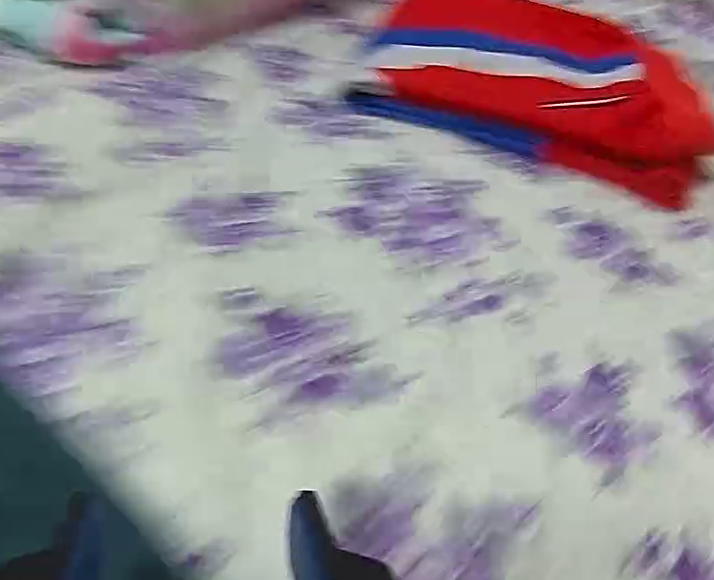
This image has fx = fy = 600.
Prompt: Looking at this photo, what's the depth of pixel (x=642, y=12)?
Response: Approximately 18.0 inches

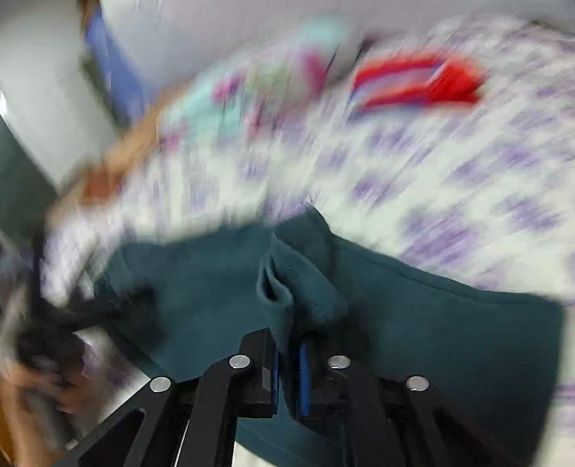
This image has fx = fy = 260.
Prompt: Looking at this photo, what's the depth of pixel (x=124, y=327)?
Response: Approximately 8.4 inches

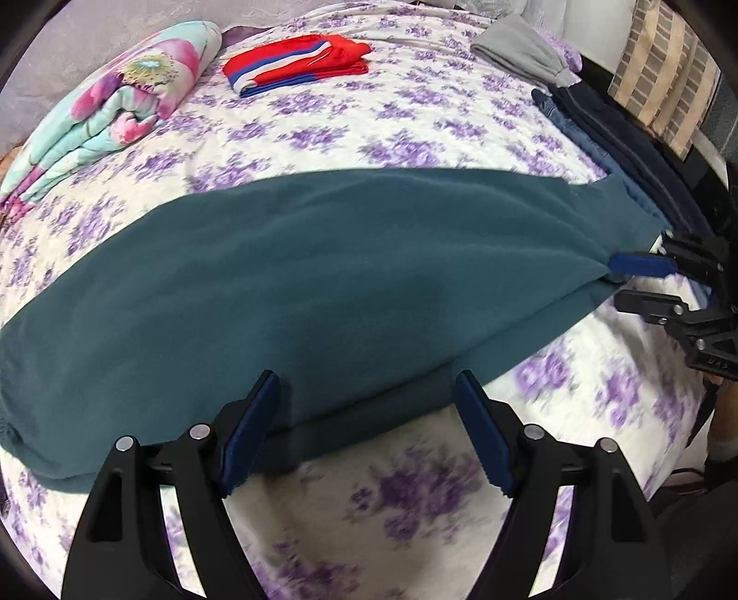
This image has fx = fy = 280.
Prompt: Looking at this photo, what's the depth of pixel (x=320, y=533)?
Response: Approximately 3.8 inches

